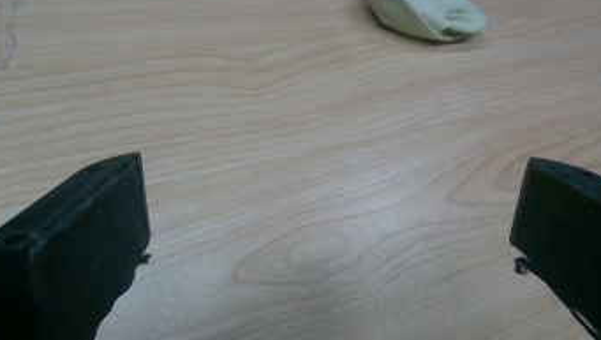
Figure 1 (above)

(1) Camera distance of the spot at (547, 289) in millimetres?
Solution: ~146mm.
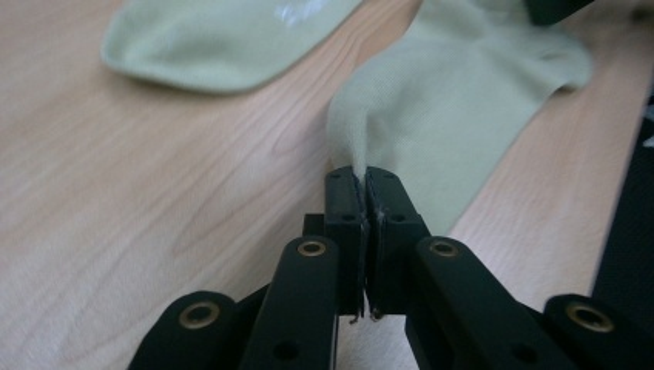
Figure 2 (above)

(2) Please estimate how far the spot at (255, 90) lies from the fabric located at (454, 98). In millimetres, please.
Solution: ~90mm.
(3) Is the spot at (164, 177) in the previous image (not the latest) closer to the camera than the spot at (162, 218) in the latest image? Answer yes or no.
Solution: No.
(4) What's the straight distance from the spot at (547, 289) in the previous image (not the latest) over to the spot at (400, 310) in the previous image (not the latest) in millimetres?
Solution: ~61mm.
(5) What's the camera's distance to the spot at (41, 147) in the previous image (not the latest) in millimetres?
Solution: ~155mm.
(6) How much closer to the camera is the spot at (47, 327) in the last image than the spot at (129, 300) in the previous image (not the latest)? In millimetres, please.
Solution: 26mm.
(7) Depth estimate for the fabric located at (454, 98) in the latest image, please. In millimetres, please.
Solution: ~154mm.
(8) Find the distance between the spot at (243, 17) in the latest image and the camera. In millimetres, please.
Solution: ~164mm.
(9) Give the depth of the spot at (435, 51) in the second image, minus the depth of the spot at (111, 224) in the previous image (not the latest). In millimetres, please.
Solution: 84mm.
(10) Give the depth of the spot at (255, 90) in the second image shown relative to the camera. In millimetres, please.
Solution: ~145mm.
